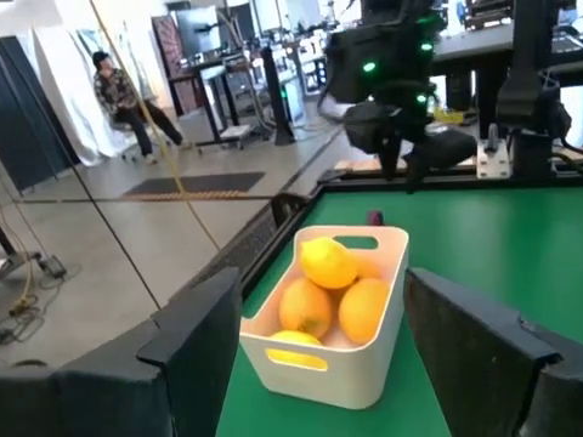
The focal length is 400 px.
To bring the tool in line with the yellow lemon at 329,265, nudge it right.
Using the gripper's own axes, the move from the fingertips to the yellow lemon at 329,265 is 2.9 cm to the right, 12.7 cm down and 27.4 cm forward.
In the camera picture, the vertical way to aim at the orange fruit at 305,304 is down.
